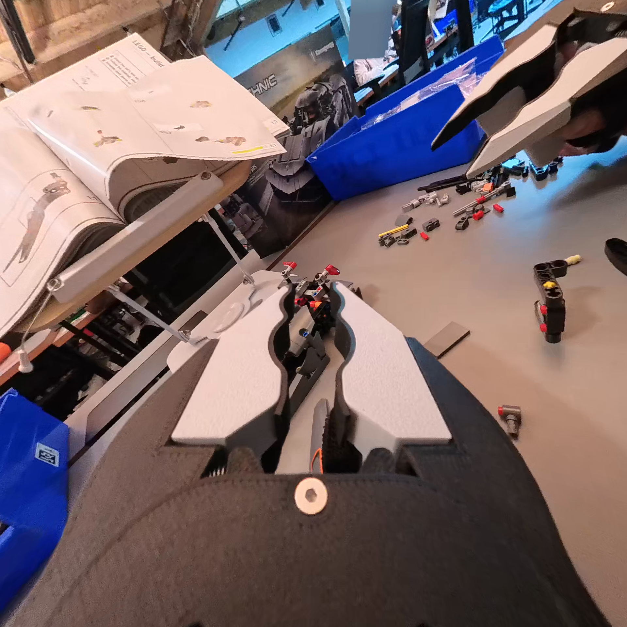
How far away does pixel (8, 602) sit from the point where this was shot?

24.2 centimeters

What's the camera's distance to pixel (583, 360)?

14.9 centimeters

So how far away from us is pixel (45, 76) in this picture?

396.1 centimeters

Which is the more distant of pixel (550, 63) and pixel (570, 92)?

Pixel (550, 63)

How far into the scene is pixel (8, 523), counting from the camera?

22.5 centimeters

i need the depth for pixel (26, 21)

331.2 centimeters

